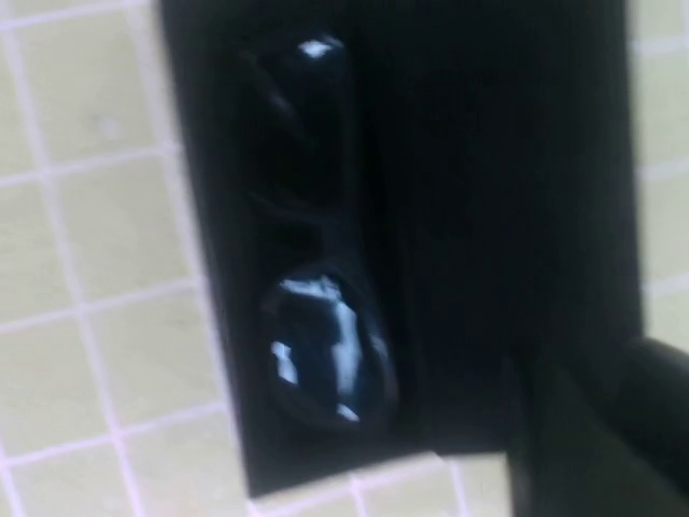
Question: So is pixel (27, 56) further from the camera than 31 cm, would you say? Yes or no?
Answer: No.

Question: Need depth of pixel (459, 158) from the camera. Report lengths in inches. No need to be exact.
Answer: Around 8 in.

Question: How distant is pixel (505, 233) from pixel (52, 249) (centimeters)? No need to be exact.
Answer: Around 15 cm.

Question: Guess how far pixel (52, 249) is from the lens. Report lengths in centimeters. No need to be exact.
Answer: Around 22 cm.

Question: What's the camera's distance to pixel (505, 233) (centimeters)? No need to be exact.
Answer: Around 21 cm.

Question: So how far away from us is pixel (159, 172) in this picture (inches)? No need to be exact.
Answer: Around 9 in.

